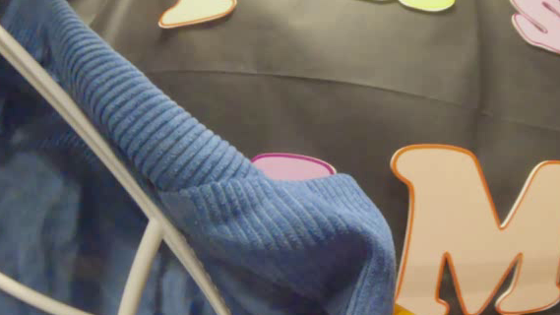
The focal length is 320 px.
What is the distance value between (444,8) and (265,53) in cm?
35.2

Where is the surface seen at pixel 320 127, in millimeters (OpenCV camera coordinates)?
(55, -47, 430)

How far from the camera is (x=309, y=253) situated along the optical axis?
10.4cm

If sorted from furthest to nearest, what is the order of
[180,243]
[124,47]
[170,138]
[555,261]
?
[124,47], [555,261], [180,243], [170,138]

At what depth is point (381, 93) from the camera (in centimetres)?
42.9

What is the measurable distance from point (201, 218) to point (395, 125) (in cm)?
36.7

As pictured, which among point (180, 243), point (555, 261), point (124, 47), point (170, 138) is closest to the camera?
point (170, 138)

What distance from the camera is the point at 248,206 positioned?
10.4cm

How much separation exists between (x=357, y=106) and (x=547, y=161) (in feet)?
1.027

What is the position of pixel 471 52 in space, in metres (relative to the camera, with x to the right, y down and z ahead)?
(0.313, -0.213, 0.437)

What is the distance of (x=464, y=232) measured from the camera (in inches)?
13.59

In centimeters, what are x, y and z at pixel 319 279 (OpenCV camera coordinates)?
(1.3, 5.2, 11.1)

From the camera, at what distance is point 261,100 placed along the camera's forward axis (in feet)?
1.503

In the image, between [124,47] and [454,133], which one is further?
[124,47]

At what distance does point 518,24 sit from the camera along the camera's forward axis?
0.464m

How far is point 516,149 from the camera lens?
0.373 m

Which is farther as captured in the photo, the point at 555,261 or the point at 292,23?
the point at 292,23

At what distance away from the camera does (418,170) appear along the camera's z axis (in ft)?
1.203

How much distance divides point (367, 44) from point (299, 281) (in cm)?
45.3

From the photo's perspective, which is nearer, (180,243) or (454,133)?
(180,243)

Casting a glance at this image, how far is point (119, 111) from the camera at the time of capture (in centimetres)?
9.8

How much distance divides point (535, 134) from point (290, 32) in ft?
1.466

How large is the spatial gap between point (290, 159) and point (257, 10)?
1.047ft
